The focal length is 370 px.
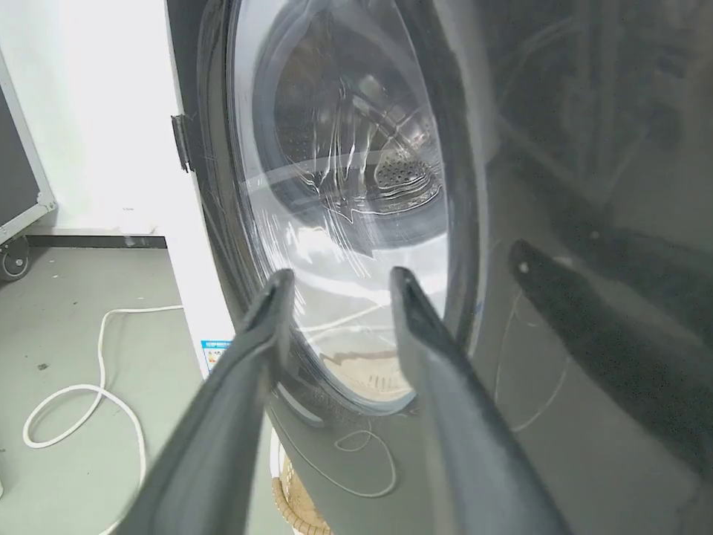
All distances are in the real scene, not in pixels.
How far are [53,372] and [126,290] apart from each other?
0.279 m

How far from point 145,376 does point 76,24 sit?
829 millimetres

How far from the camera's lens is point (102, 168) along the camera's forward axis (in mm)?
989

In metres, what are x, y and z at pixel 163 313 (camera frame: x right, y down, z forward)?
(-0.465, 0.112, 0.863)

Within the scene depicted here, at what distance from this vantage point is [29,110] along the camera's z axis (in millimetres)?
894

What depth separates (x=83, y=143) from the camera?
94.8cm

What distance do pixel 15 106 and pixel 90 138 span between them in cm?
18.7

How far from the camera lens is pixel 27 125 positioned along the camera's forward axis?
0.912 m

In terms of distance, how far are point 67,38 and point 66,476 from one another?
945mm

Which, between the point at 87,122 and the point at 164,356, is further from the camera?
the point at 87,122

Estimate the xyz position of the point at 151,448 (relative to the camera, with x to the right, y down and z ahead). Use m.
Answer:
(-0.337, 0.297, 0.588)

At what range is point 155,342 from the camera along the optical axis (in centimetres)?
78.3

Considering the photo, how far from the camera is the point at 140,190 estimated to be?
101.4cm

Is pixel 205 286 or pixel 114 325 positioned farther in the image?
pixel 114 325

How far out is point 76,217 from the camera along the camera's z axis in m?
1.067

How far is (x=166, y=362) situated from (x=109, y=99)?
2.256 ft

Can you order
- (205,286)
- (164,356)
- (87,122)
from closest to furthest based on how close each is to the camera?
(205,286)
(164,356)
(87,122)

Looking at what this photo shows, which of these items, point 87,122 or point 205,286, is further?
point 87,122

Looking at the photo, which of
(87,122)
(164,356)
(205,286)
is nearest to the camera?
(205,286)

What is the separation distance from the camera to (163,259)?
3.493ft

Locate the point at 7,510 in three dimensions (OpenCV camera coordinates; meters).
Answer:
(-0.510, 0.356, 0.497)

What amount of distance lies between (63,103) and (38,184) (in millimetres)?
251

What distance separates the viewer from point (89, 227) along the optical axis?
3.571ft
